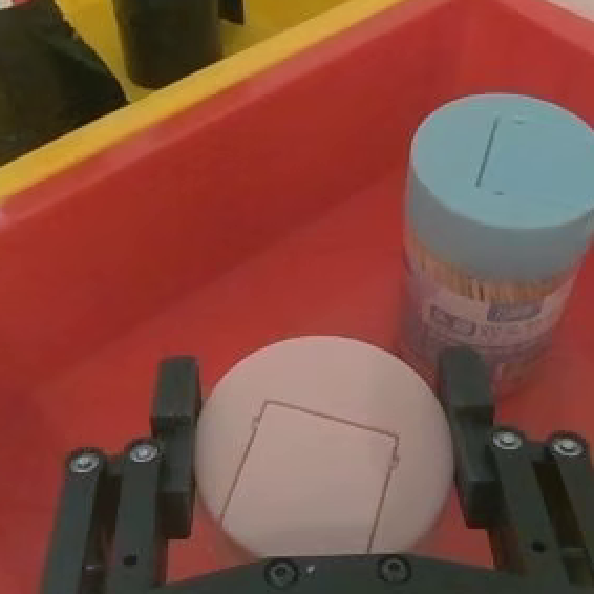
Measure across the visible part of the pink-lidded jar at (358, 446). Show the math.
True size: about 4.7 cm
Edge pixels: (196, 446), (450, 446)
Size in the image = 450 - 196 = 254 px
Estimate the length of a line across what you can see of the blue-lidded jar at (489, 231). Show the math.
True size: about 4.6 cm
Edge pixels: (403, 208), (585, 258)
Size in the image = sqrt((585 - 403)^2 + (258 - 208)^2) = 189 px
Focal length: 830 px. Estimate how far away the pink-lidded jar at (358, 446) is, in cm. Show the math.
Depth = focal length * true size / size in the image = 830 * 4.7 / 254 = 15.4 cm
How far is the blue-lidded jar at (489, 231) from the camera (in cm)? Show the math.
Depth = focal length * true size / size in the image = 830 * 4.6 / 189 = 20.2 cm
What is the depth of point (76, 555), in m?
0.129
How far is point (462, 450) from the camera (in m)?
0.150
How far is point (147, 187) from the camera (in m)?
0.232
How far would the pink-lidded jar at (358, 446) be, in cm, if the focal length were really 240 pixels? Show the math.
Depth = focal length * true size / size in the image = 240 * 4.7 / 254 = 4.4 cm
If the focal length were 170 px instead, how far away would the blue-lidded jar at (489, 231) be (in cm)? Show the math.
Depth = focal length * true size / size in the image = 170 * 4.6 / 189 = 4.1 cm
